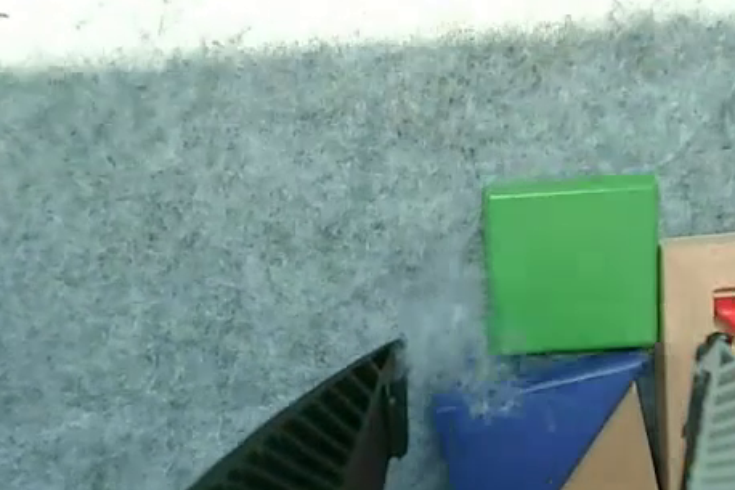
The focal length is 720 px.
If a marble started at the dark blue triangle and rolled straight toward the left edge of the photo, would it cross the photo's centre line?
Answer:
Yes
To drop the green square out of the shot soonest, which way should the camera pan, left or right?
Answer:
Left
